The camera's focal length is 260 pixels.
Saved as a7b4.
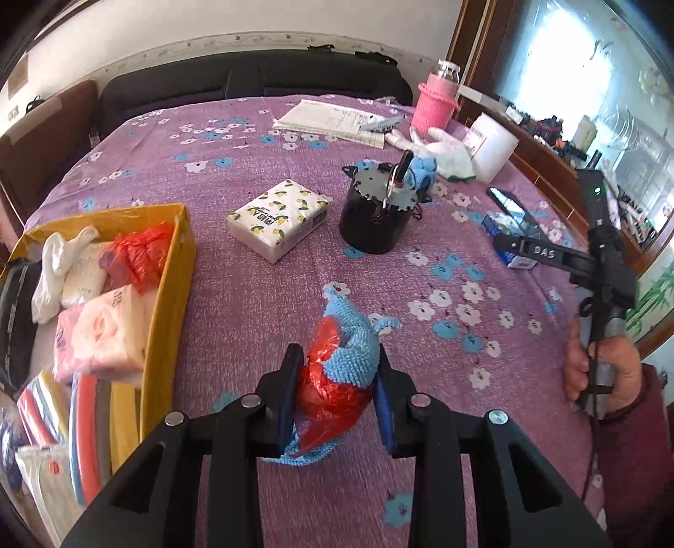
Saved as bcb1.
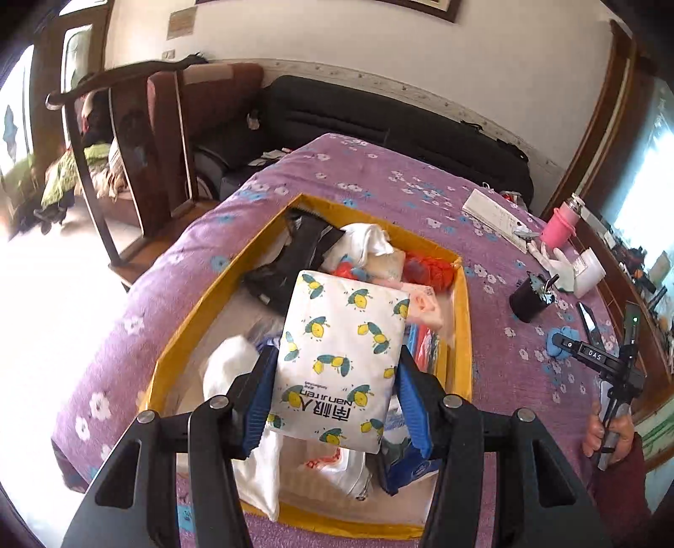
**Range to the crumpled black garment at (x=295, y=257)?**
about 249mm

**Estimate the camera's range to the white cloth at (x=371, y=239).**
about 285mm

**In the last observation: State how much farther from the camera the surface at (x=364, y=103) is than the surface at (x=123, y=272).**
about 751mm

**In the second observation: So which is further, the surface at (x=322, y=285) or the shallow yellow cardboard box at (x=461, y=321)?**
the shallow yellow cardboard box at (x=461, y=321)

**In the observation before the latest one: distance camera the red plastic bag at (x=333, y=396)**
about 88mm

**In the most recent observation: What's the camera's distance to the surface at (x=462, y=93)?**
about 1211mm

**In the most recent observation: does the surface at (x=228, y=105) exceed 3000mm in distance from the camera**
no

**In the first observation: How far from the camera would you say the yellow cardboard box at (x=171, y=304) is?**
about 133mm

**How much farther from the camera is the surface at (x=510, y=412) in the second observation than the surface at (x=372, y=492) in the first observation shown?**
109mm

